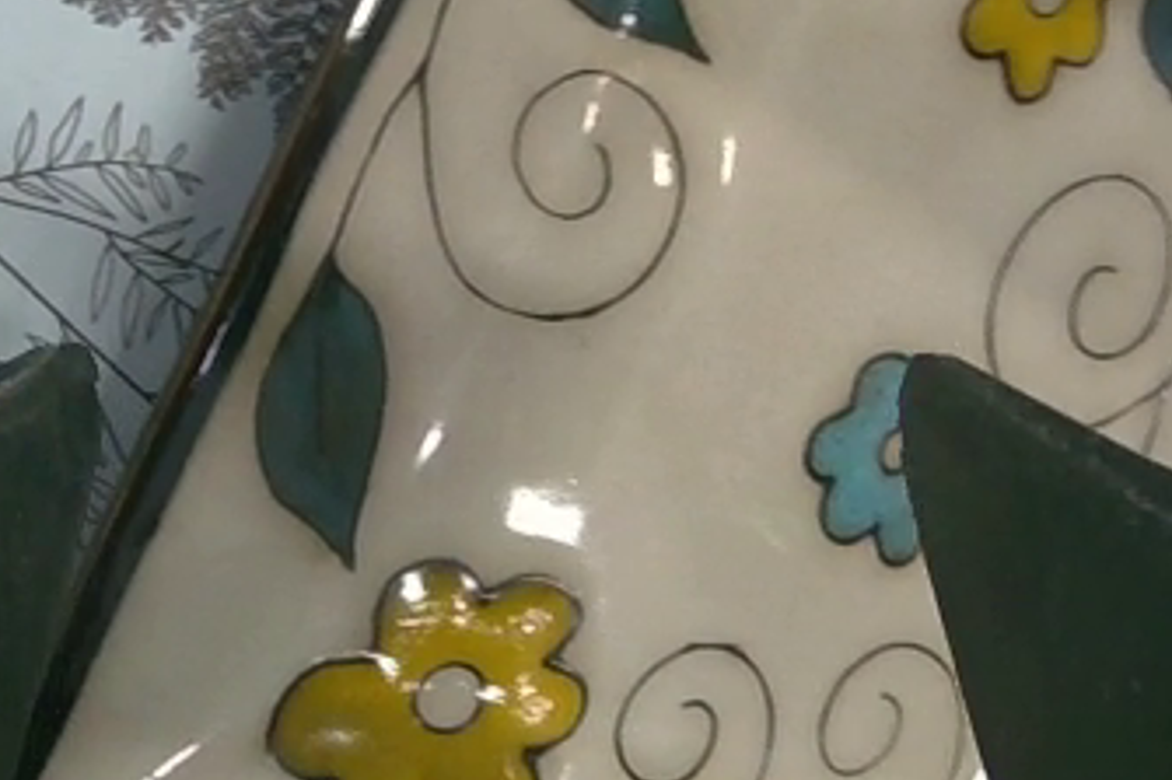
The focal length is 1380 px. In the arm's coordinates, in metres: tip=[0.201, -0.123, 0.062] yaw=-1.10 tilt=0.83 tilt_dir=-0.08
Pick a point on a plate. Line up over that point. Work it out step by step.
Plate: at (834, 19)
Spot straight below the gripper: (380, 323)
Gap right in the image ≈ 0.075 m
Gap up in the image ≈ 0.036 m
Image right, in the arm's axes = (cos(yaw), sin(yaw)) = (cos(-1.10), sin(-1.10)) = (0.454, -0.891)
Image up, in the arm's axes = (-sin(yaw), cos(yaw)) = (0.891, 0.454)
Move = gap right * image right + gap up * image up = 0.075 * (0.454, -0.891) + 0.036 * (0.891, 0.454) = (0.066, -0.050) m
Goal = tip + move = (0.201, -0.123) + (0.066, -0.050) = (0.267, -0.173) m
Length of the move = sqrt(0.066^2 + (-0.050)^2) = 0.083 m
Lined up before moving (within 0.02 m)? 0.083 >= 0.02, so no
